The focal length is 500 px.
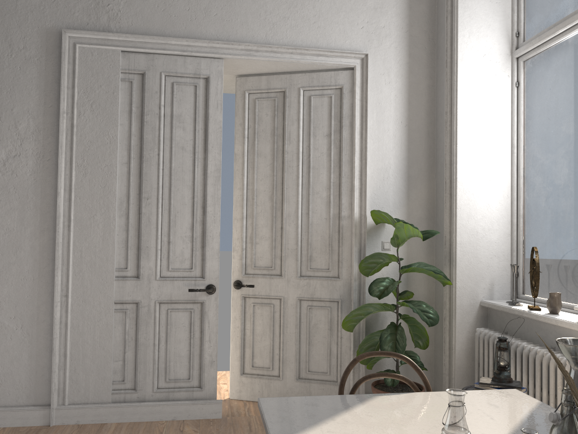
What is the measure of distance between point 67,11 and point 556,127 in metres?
3.69

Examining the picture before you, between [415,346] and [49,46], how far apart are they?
3.59 m

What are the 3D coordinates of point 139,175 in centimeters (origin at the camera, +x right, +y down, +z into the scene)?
(-116, -35, 388)

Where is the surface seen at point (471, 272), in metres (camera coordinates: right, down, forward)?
(1.40, 0.39, 3.86)

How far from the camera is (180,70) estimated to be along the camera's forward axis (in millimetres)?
3935

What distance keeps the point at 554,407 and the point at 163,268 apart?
110 inches

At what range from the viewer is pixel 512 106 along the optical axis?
394cm

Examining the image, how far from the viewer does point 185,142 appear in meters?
3.95

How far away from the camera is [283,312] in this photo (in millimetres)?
4228

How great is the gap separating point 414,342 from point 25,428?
2960mm

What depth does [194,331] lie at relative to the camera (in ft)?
12.8

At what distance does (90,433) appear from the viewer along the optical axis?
354cm

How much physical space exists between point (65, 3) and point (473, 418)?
388 cm

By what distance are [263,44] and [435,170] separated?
1.76m

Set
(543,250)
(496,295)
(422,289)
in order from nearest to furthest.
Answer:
(543,250), (496,295), (422,289)

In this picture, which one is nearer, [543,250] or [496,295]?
[543,250]

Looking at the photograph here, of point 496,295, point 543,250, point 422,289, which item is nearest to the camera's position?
point 543,250

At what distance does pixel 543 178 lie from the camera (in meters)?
3.63

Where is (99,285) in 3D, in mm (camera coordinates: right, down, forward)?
(-1427, 484, 3772)

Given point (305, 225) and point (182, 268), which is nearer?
point (182, 268)

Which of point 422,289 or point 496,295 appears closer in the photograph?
point 496,295

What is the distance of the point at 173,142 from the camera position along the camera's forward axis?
12.9 feet

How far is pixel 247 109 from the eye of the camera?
4.38 metres
